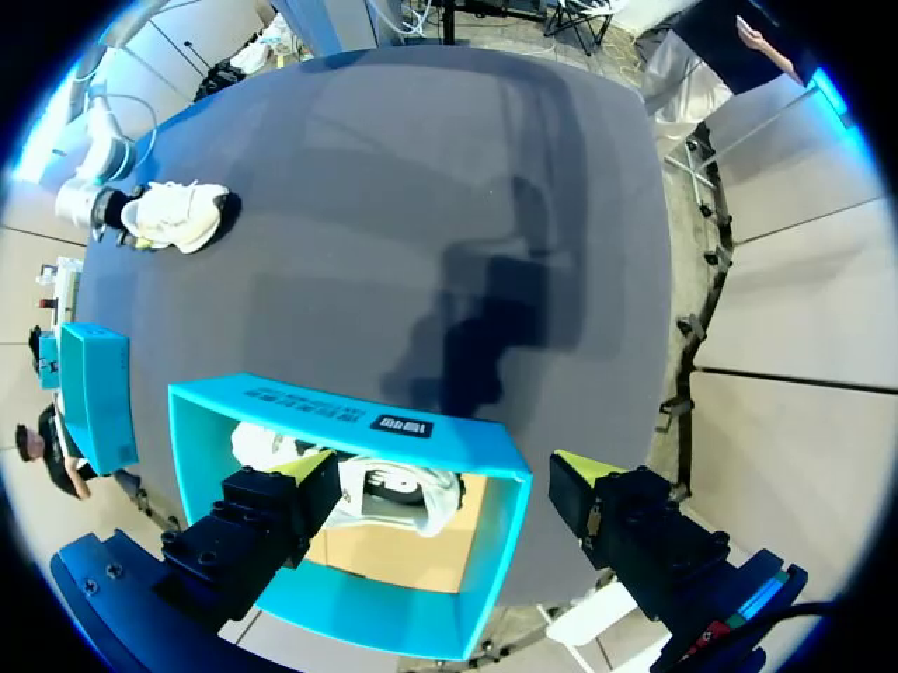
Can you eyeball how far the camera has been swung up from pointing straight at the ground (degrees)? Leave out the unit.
2
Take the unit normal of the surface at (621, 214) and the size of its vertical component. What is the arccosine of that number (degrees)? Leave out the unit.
0
